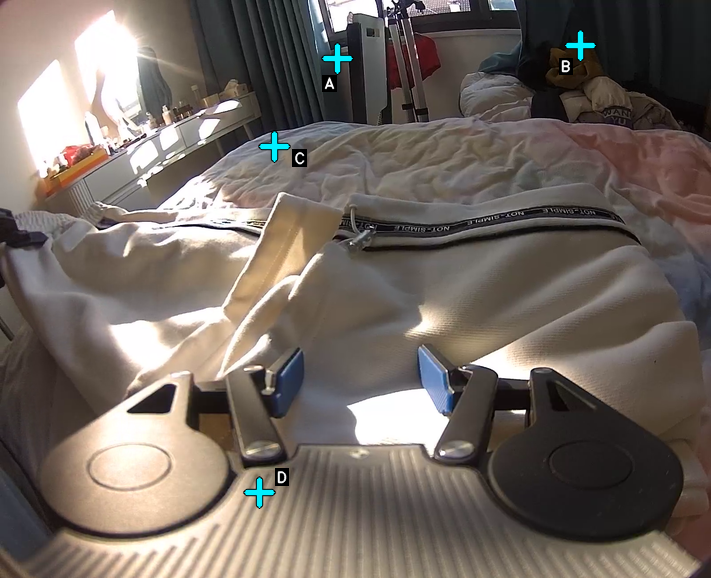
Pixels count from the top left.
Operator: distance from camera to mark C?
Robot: Estimated at 58.9 centimeters.
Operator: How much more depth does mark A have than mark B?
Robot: Approximately 68.2 centimeters.
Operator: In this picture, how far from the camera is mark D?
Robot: Roughly 4.6 centimeters.
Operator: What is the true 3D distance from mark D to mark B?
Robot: Approximately 144.7 centimeters.
